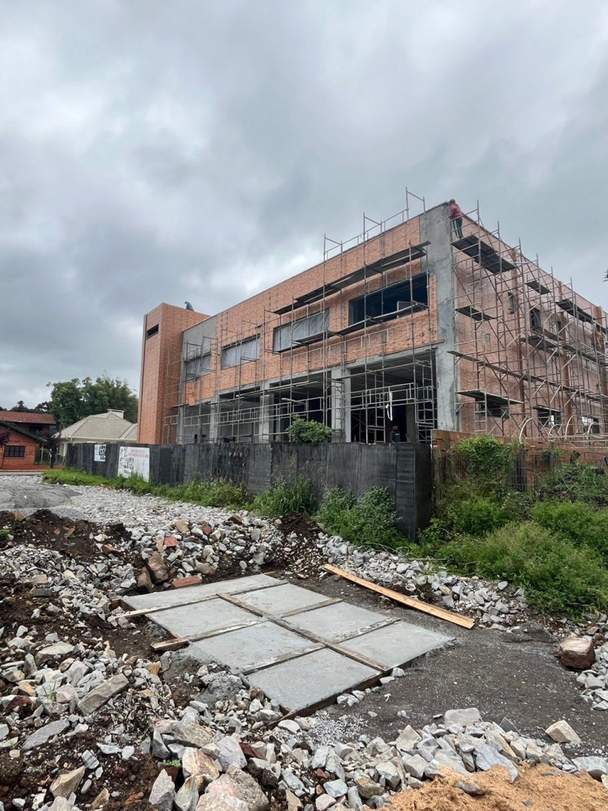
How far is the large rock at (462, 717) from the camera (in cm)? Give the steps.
Opposite edges: (444, 719), (480, 716)
Real size ≈ 23.9 cm
Apparent size = √((480 - 444)² + (719 - 716)²) = 36 px
Focal length ≈ 450 px
Distance = focal length × real size / apparent size = 450 × 23.9 / 36 = 298.8 cm
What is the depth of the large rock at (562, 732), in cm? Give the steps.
Opposite edges: (545, 734), (577, 734)
Real size ≈ 19.5 cm
Apparent size = 577 - 545 = 32 px
Distance = focal length × real size / apparent size = 450 × 19.5 / 32 = 274.2 cm
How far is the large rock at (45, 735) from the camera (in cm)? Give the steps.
Opposite edges: (21, 748), (68, 720)
Real size ≈ 30.8 cm
Apparent size = √((68 - 21)² + (748 - 720)²) = 55 px
Distance = focal length × real size / apparent size = 450 × 30.8 / 55 = 252.0 cm
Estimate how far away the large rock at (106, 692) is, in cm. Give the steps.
Opposite edges: (79, 711), (125, 676)
Real size ≈ 37.7 cm
Apparent size = √((125 - 79)² + (711 - 676)²) = 58 px
Distance = focal length × real size / apparent size = 450 × 37.7 / 58 = 292.5 cm
